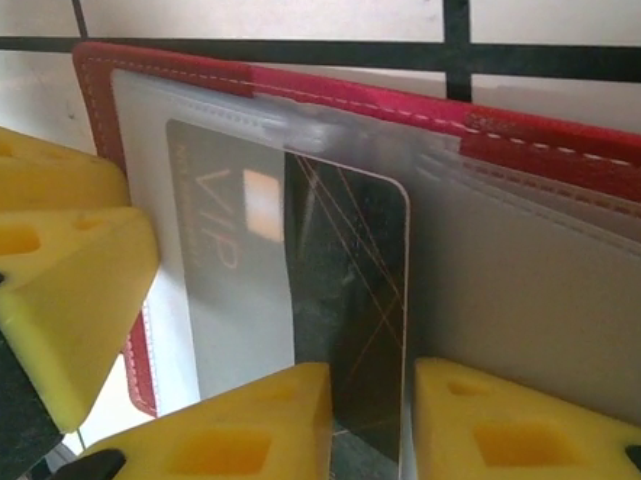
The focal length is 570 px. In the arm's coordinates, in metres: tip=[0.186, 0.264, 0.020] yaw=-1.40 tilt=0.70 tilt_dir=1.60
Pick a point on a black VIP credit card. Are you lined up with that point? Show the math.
Black VIP credit card: at (345, 287)
Going straight down, the gripper lands at: (370, 390)
Offset right in the picture: about -0.004 m
Offset up in the picture: about 0.018 m
Picture right, in the arm's axes = (cos(yaw), sin(yaw)) = (cos(-1.40), sin(-1.40)) = (0.170, -0.985)
Picture up, in the arm's axes = (-sin(yaw), cos(yaw)) = (0.985, 0.170)
Move = offset right * picture right + offset up * picture up = -0.004 * (0.170, -0.985) + 0.018 * (0.985, 0.170) = (0.017, 0.007) m
New position = tip + move = (0.186, 0.264) + (0.017, 0.007) = (0.203, 0.271) m
Length of the move = sqrt(0.017^2 + 0.007^2) = 0.018 m
Lined up (within 0.02 m)? 0.018 < 0.02, so yes
